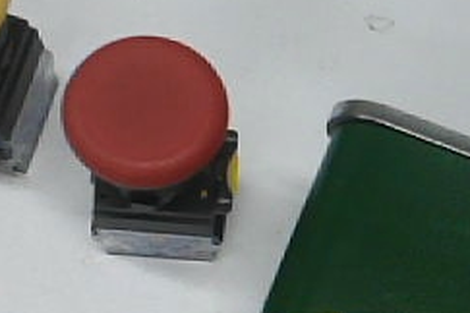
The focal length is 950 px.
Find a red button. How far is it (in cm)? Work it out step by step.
Pixel: (146, 107)
Endpoints: (62, 113), (227, 113)
Size in the image = 227 - 62 = 165 px
Actual size ≈ 3.7 cm
Depth = focal length × actual size / size in the image = 950 × 3.7 / 165 = 21.3 cm
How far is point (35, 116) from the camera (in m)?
0.283
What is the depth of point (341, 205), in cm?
22.3
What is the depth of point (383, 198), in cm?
22.3
